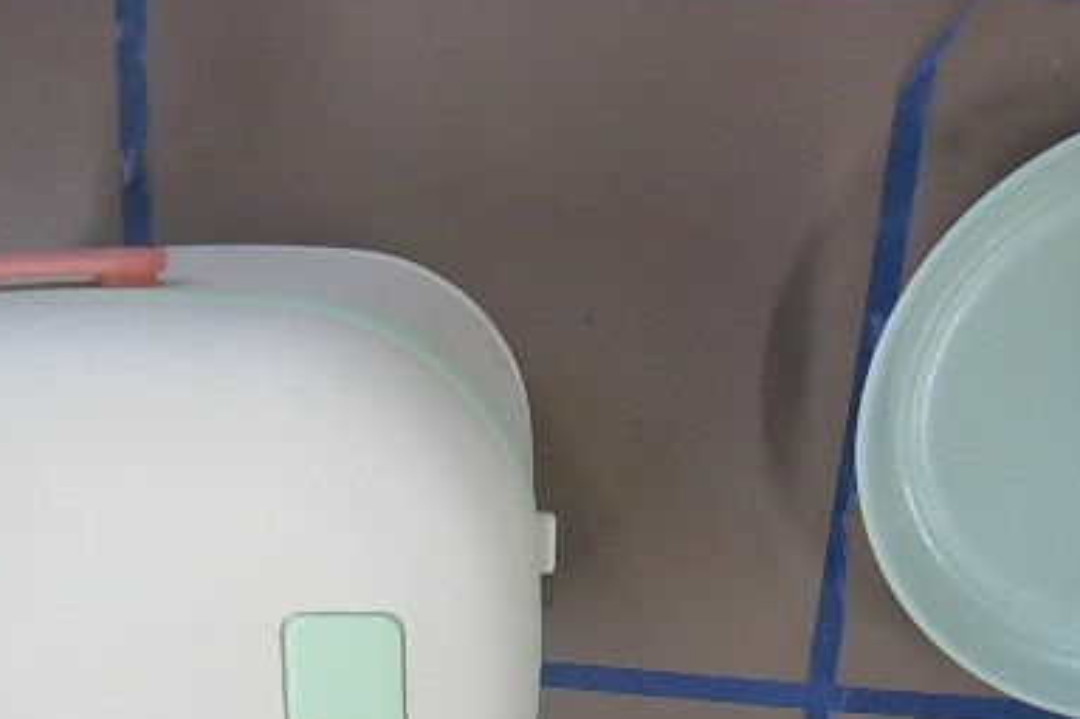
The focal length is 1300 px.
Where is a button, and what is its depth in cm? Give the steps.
Pixel: (351, 703)
Edges: (285, 710), (404, 706)
Apparent span = √((404 - 285)² + (710 - 706)²) = 119 px
Real span ≈ 2.5 cm
Depth = focal length × real span / apparent span = 1300 × 2.5 / 119 = 27.3 cm
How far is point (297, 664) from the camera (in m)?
0.273
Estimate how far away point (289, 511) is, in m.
0.264
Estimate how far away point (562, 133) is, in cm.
41.0
